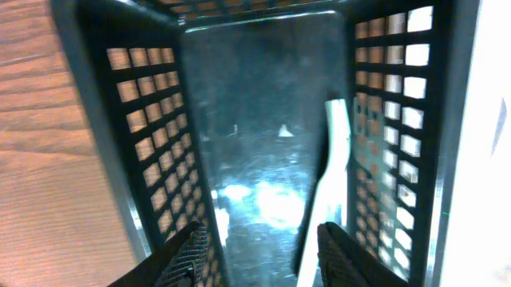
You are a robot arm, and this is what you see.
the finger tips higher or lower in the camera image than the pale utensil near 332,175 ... lower
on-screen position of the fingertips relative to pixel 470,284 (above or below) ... above
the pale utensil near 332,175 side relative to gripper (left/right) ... right
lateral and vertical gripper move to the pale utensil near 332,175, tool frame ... 5.4 cm right, 3.0 cm down
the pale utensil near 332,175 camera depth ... 18.5 cm
